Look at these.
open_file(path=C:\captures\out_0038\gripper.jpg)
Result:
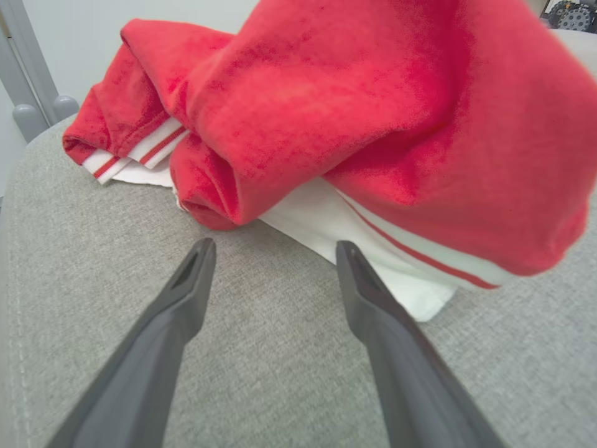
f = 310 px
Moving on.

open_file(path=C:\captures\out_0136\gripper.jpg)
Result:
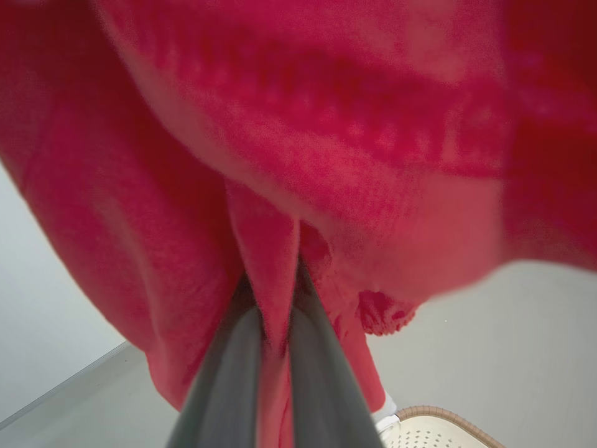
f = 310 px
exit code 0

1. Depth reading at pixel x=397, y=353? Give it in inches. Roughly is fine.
24 inches
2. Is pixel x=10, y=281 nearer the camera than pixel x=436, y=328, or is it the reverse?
pixel x=10, y=281
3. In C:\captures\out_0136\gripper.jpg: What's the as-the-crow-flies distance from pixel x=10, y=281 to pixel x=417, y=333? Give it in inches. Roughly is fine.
30 inches
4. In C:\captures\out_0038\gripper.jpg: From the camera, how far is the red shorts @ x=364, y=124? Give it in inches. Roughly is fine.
3 inches
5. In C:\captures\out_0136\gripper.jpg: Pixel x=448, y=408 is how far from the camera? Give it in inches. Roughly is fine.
21 inches
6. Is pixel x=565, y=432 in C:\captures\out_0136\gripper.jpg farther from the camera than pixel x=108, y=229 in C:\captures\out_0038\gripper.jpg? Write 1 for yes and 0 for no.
1
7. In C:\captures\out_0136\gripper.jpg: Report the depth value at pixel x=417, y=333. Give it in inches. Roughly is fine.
26 inches
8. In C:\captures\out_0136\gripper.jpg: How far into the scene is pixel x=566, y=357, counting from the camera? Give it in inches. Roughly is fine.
23 inches
